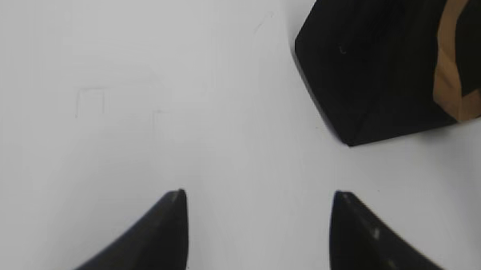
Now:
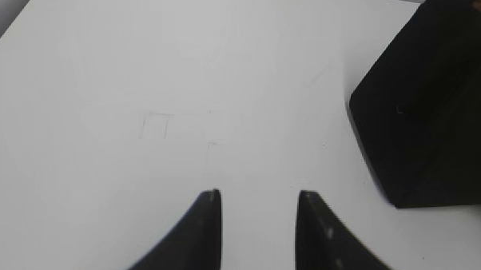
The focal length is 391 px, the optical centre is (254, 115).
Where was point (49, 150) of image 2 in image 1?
out of view
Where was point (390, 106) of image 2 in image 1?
[333, 48]
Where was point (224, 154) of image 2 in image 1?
[171, 121]
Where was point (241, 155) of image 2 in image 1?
[190, 119]
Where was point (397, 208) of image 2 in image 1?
[350, 146]
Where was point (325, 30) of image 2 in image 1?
out of view
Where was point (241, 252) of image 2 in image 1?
[203, 217]
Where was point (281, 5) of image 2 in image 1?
out of view
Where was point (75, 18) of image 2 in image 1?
out of view
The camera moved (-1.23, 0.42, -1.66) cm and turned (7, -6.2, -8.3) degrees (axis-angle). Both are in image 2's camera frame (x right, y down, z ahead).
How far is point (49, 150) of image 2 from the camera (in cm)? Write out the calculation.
In image 1: out of view, so can't triangulate
Depth: about 42.0 cm
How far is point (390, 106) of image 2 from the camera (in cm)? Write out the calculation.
In image 1: (333, 48)
Lens distortion: small
With the camera's turn undone = (333, 48) rotated by (-7, 6.2, 8.3) degrees = (383, 110)
Disparity in x = 383 - 390 = -7 px, too small to triangulate
Depth: about 41.9 cm
